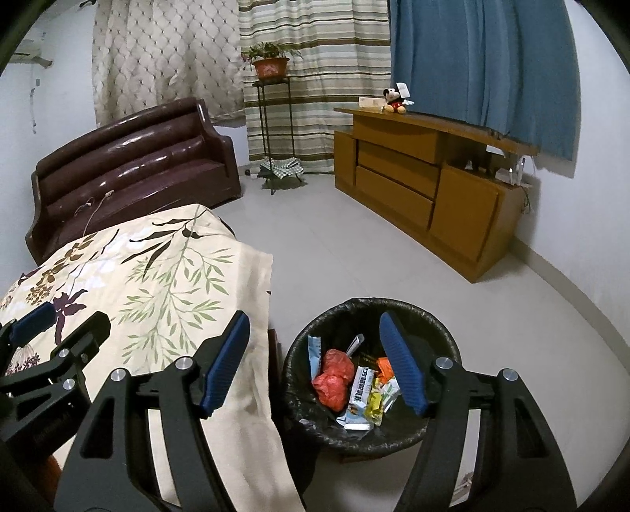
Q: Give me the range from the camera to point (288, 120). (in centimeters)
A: Looks like 189.3 cm.
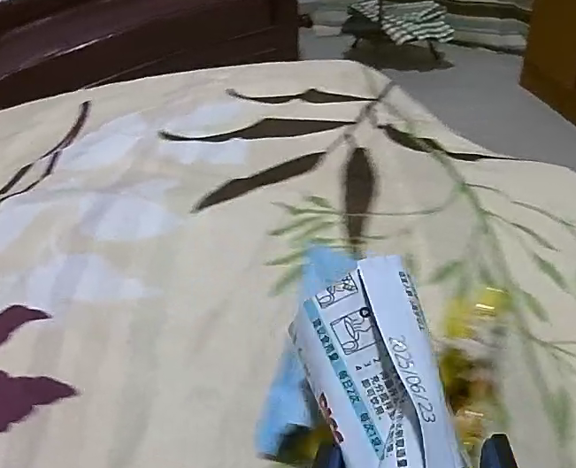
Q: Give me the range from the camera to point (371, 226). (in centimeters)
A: Looks like 23.3 cm.
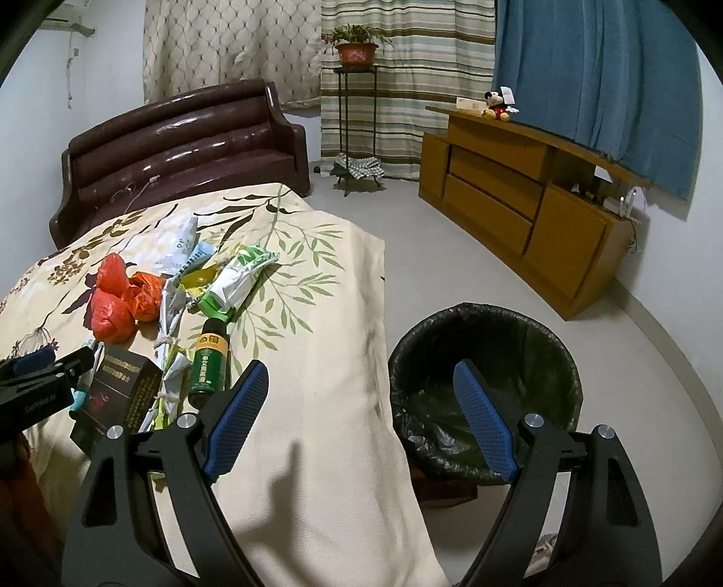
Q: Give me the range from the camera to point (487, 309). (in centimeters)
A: Looks like 37.2 cm.
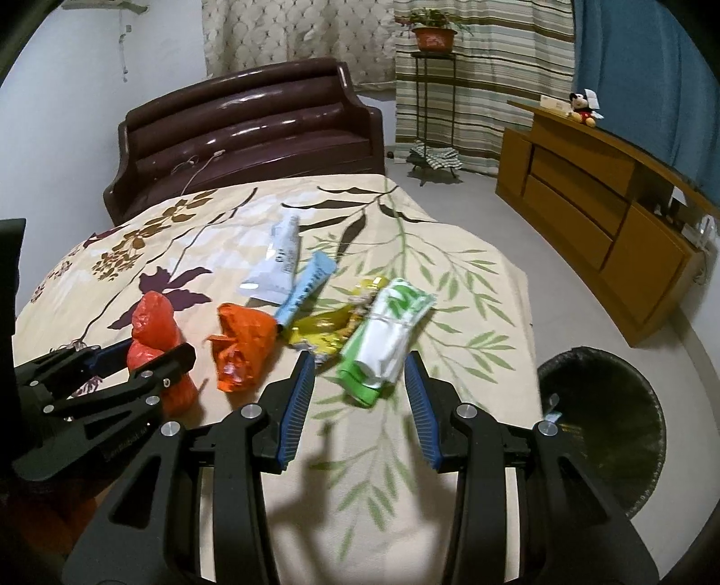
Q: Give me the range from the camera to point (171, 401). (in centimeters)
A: Looks like 12.5 cm.
